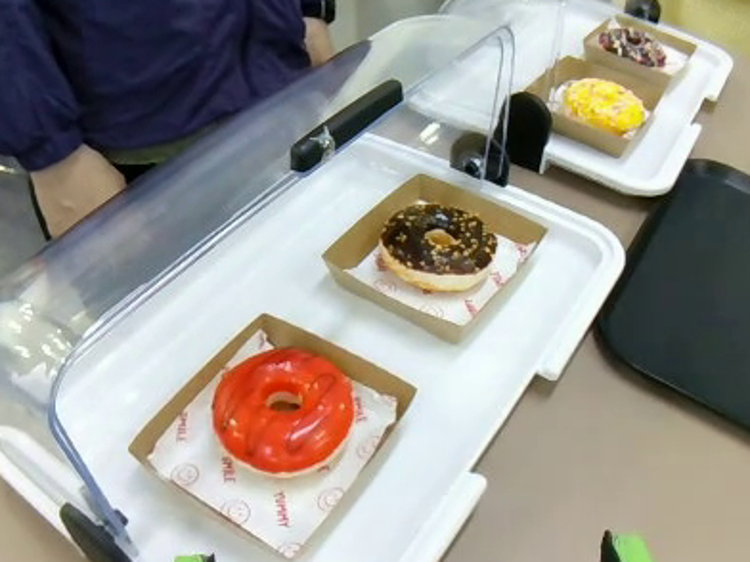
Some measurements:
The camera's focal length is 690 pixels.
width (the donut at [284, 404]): 8.8 cm
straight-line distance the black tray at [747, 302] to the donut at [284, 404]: 41.7 cm
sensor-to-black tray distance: 55.3 cm
